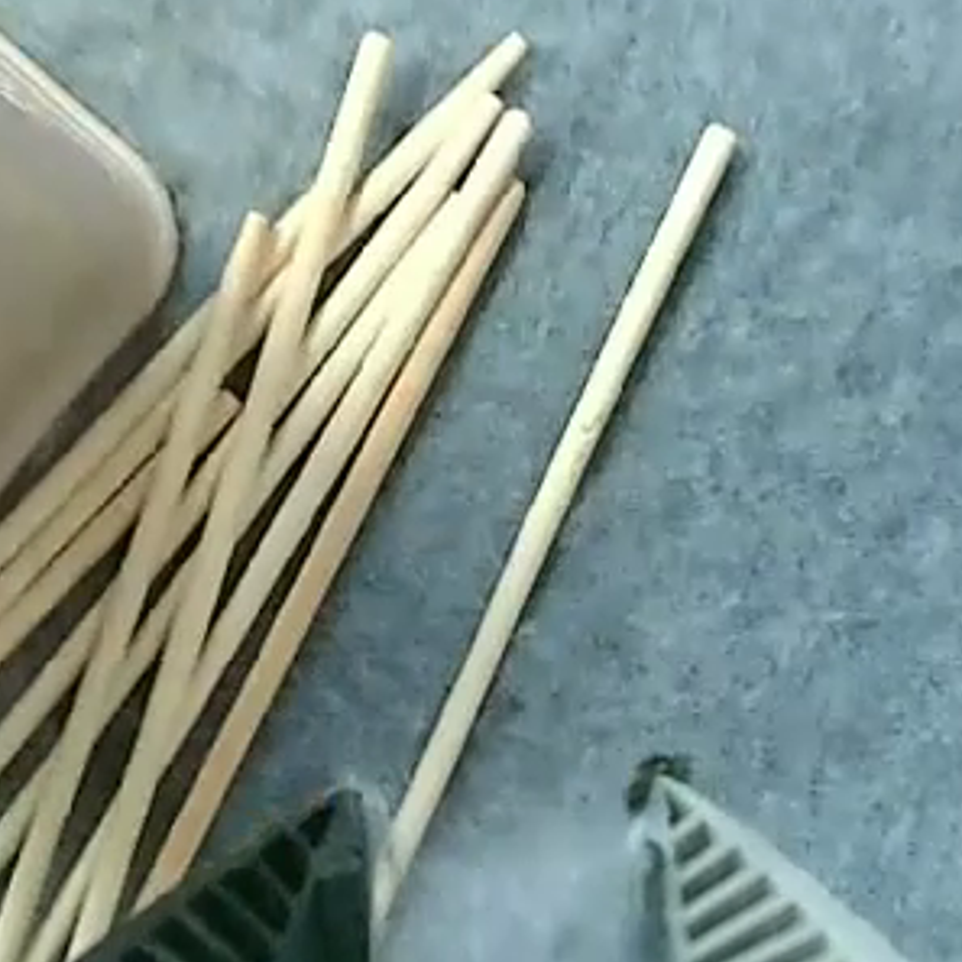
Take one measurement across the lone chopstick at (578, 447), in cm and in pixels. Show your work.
Physical size ≈ 13.4 cm
Opposite edges: (392, 858), (724, 126)
Apparent size = √((724 − 392)² + (858 − 126)²) = 804 px
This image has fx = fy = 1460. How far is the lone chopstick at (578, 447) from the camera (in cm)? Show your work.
Depth = focal length × physical size ÷ apparent size = 1460 × 13.4 ÷ 804 = 24.3 cm
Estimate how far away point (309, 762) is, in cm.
25.8
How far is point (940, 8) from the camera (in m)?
0.233
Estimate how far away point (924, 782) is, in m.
0.243
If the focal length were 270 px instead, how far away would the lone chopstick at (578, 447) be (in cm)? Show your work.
Depth = focal length × physical size ÷ apparent size = 270 × 13.4 ÷ 804 = 4.5 cm
